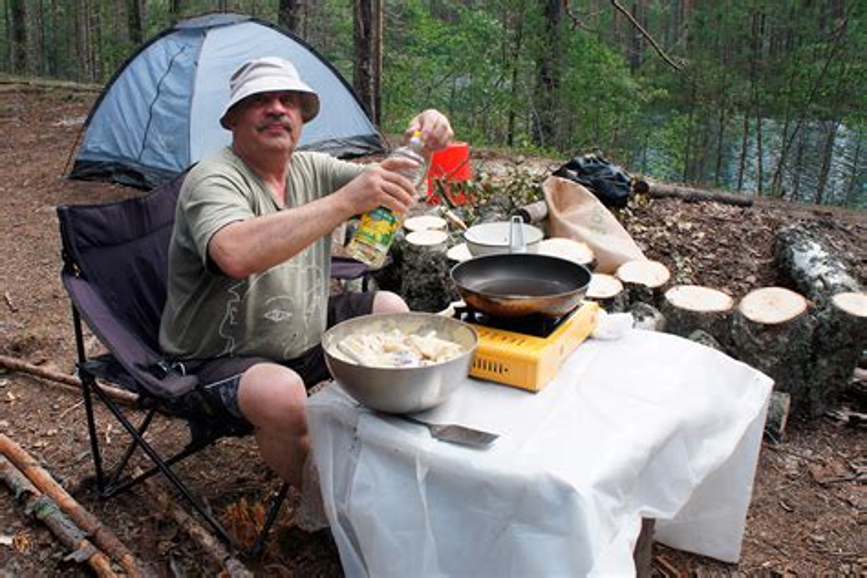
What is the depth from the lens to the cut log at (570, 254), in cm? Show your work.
Edges: (540, 242), (594, 260)
Real size across the line of sight ≈ 31.3 cm
Size in pixels = √((594 - 540)² + (260 - 242)²) = 57 px
Focal length ≈ 760 px
Distance = focal length × real size / size in pixels = 760 × 31.3 / 57 = 417.3 cm
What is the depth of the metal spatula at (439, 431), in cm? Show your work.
Edges: (393, 416), (496, 440)
Real size across the line of sight ≈ 20.3 cm
Size in pixels = √((496 - 393)² + (440 - 416)²) = 106 px
Distance = focal length × real size / size in pixels = 760 × 20.3 / 106 = 145.5 cm
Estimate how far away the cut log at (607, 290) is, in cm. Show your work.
Edges: (586, 292), (625, 292)
Real size across the line of sight ≈ 18.1 cm
Size in pixels = 625 - 586 = 39 px
Distance = focal length × real size / size in pixels = 760 × 18.1 / 39 = 352.7 cm
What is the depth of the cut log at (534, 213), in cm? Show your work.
Edges: (516, 211), (548, 211)
Real size across the line of sight ≈ 18.6 cm
Size in pixels = 548 - 516 = 32 px
Distance = focal length × real size / size in pixels = 760 × 18.6 / 32 = 441.8 cm
